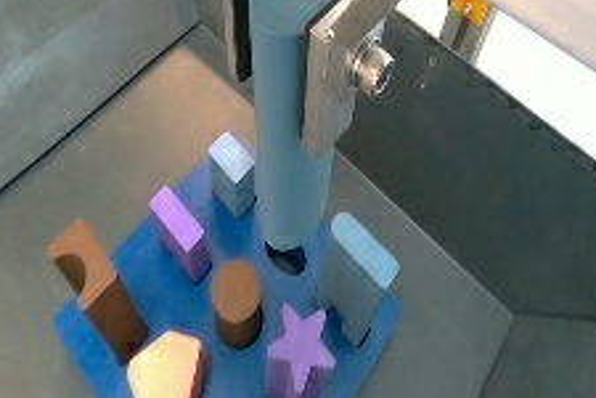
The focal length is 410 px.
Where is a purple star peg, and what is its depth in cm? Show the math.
Pixel: (300, 367)
Edge pixels: (269, 364), (333, 370)
Size in pixels = √((333 − 269)² + (370 − 364)²) = 64 px
Real size ≈ 4.1 cm
Depth = focal length × real size ÷ size in pixels = 410 × 4.1 ÷ 64 = 26.3 cm
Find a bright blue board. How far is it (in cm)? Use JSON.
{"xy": [234, 380], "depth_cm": 35.1}
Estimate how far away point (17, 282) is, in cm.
43.4
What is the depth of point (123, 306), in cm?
30.8
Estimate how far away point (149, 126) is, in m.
0.524
